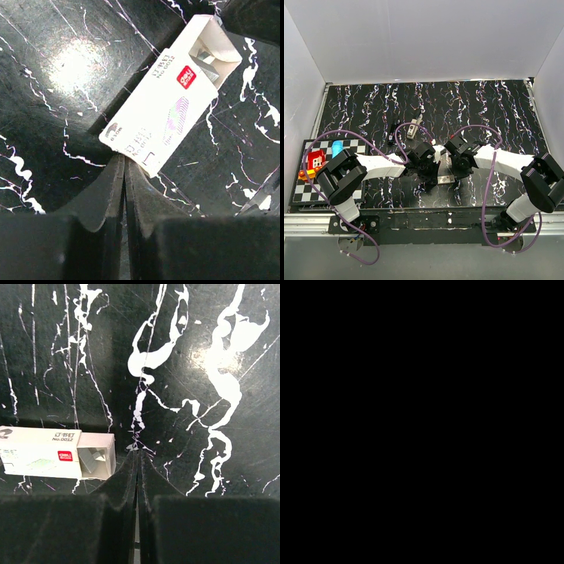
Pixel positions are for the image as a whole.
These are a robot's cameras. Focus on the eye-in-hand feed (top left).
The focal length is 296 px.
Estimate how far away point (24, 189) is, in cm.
13.4
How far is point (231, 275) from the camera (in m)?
0.030
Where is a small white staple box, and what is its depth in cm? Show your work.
Location: (167, 107)
Edges: (127, 156), (223, 29)
Apparent size = sqrt((223 - 127)^2 + (156 - 29)^2) = 159 px
Actual size: about 7.1 cm
Distance from the camera = focal length * actual size / apparent size = 296 * 7.1 / 159 = 13.2 cm
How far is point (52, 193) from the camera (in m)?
0.141
